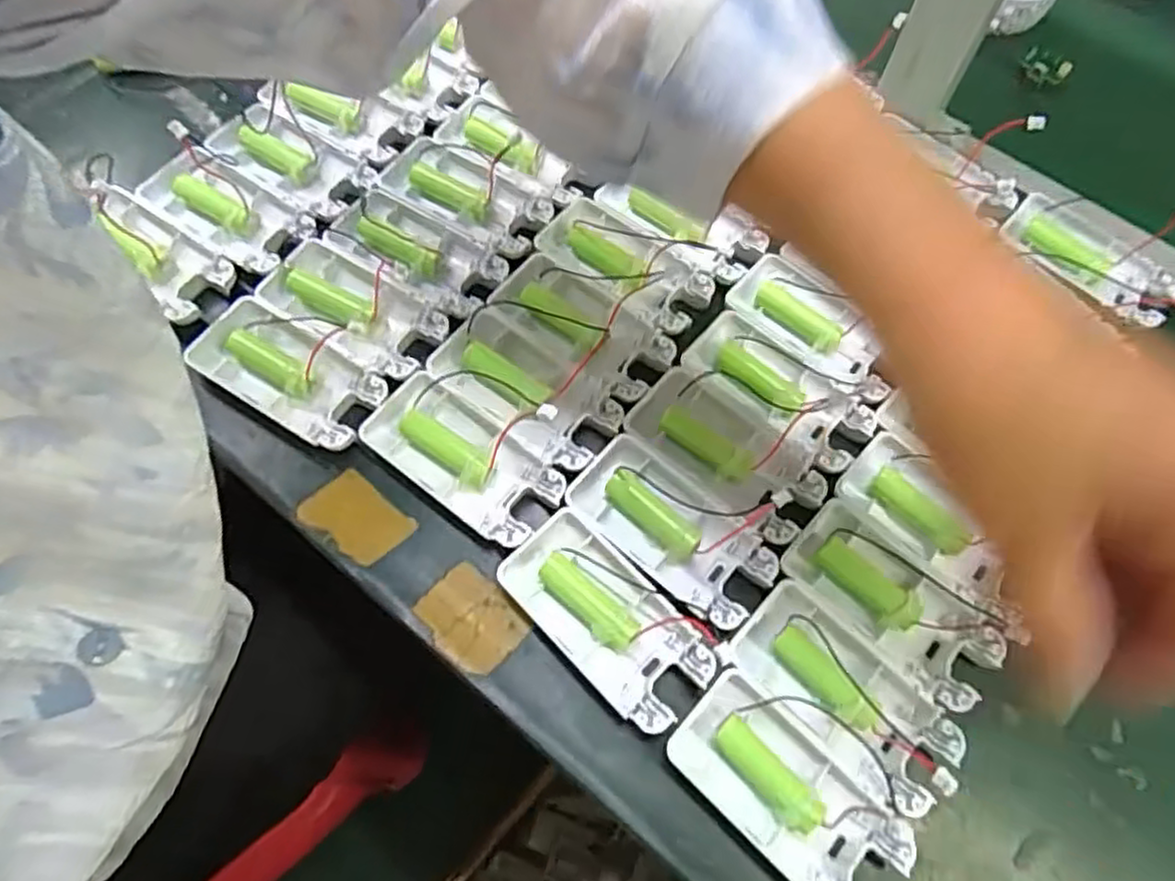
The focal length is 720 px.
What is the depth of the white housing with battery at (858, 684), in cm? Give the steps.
Endpoints: (751, 617), (954, 791)
Physical size ≈ 11.0 cm
Apparent size = sqrt((954 - 751)^2 + (791 - 617)^2) = 267 px
Depth = focal length * physical size / apparent size = 720 * 11.0 / 267 = 29.7 cm
